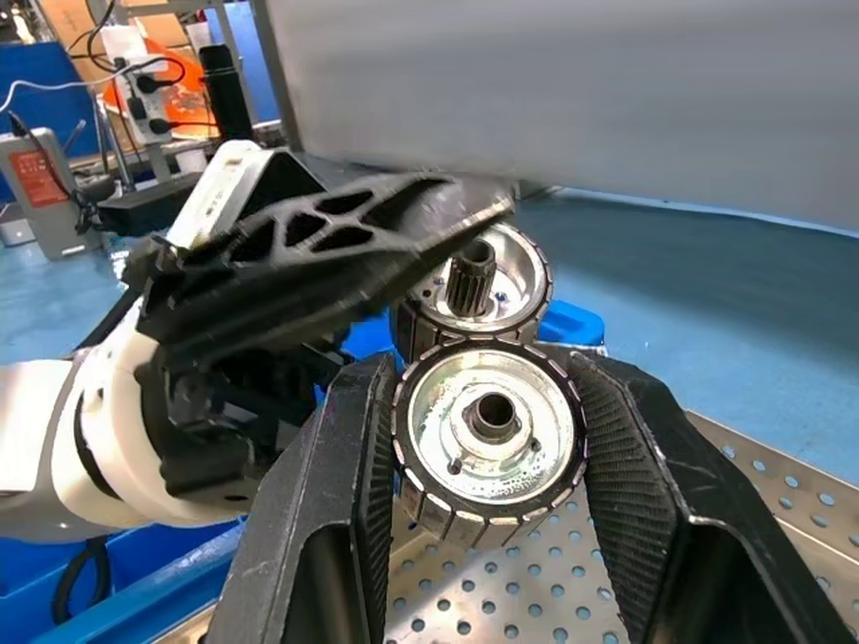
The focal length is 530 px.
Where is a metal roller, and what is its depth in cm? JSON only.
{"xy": [487, 425], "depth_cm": 8.3}
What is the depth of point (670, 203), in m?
0.635
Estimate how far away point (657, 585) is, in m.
0.063
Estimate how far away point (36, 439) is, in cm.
15.0
